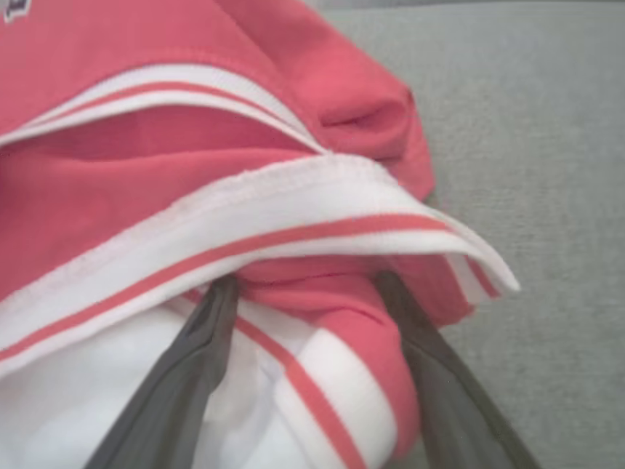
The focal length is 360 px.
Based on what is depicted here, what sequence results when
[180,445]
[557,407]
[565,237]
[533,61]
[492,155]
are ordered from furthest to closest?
[533,61] → [492,155] → [565,237] → [557,407] → [180,445]

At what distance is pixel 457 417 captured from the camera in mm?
63

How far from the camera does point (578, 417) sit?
100 millimetres

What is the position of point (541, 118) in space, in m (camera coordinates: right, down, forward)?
(0.103, -0.052, 0.162)

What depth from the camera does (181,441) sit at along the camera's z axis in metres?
0.064

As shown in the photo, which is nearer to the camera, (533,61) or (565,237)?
(565,237)

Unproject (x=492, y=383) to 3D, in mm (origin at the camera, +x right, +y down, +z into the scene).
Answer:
(55, 45, 106)

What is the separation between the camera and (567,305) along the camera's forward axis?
0.116 metres

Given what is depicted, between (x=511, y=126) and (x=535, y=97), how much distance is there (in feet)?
0.084

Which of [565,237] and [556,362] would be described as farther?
[565,237]

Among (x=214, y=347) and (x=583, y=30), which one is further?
(x=583, y=30)

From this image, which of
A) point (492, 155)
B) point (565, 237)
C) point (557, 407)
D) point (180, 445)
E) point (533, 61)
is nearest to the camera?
point (180, 445)

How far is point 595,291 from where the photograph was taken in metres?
0.118

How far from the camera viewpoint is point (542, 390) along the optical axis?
0.104 metres

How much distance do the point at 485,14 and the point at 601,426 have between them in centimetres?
22.4

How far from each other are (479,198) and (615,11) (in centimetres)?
18.0

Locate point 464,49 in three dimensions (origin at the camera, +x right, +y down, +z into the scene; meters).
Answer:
(0.082, -0.100, 0.196)

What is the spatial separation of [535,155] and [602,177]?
1.03 inches

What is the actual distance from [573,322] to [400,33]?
0.580 ft

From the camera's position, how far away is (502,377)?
0.350 feet

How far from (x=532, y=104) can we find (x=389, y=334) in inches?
5.86

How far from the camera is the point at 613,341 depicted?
0.359 feet

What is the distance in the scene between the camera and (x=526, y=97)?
171 millimetres
